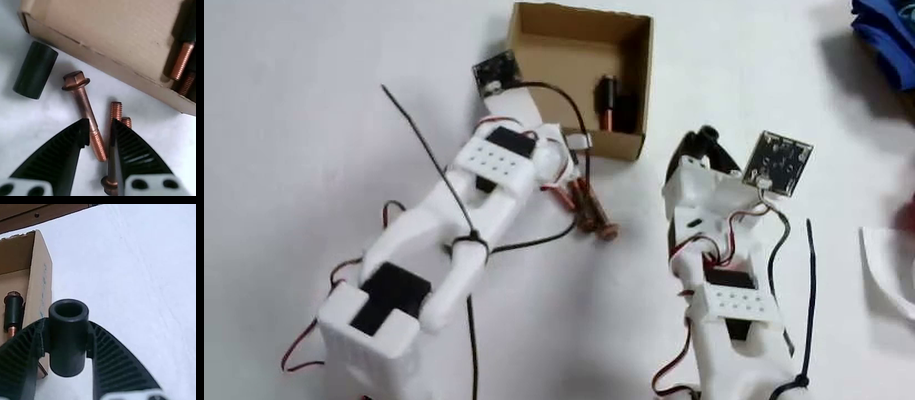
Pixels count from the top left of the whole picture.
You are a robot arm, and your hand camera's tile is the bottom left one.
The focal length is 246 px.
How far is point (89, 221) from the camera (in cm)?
33.3
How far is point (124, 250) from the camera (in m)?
0.278
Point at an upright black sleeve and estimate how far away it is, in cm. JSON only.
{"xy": [69, 334], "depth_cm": 11.6}
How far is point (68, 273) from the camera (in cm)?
28.0
